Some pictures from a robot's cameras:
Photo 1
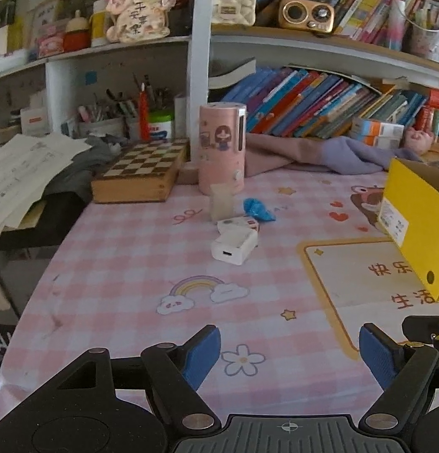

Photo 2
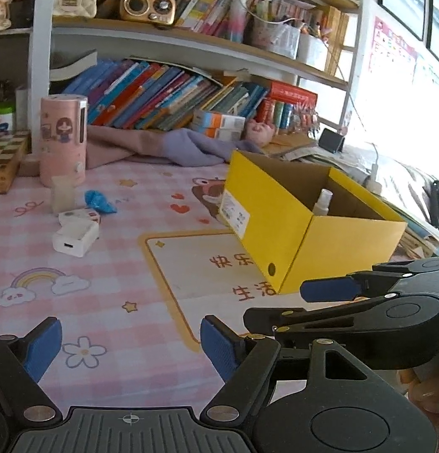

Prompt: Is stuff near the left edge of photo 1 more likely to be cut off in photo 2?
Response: yes

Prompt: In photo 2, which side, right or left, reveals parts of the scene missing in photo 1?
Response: right

